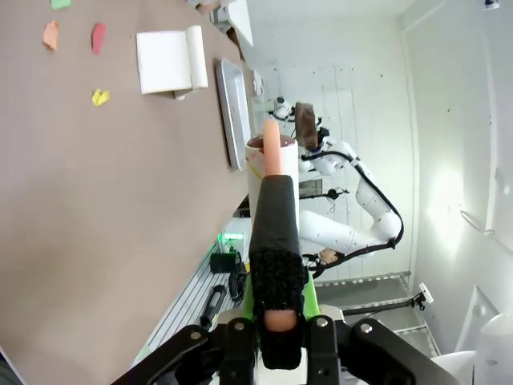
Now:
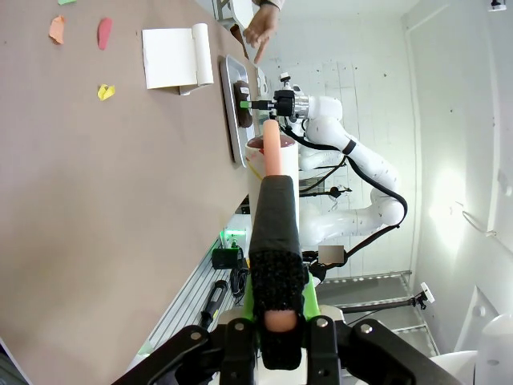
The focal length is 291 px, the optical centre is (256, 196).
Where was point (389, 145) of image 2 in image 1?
[386, 146]
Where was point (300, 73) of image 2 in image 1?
[297, 75]
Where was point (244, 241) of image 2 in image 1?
[242, 245]
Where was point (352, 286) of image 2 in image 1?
[351, 288]
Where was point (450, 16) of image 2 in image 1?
[446, 16]
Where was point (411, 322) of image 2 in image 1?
[411, 323]
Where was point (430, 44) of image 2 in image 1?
[426, 44]
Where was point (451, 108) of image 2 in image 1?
[448, 108]
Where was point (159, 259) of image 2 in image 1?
[156, 263]
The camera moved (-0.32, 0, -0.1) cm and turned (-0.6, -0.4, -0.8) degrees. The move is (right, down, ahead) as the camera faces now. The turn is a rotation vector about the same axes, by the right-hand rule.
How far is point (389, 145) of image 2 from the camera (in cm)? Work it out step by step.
Same point in image 1: (386, 146)
Lens distortion: too large to triangulate
Depth ≈ 364.3 cm
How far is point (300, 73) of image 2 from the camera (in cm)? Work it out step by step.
Same point in image 1: (297, 75)
Lens distortion: too large to triangulate
Depth ≈ 368.9 cm
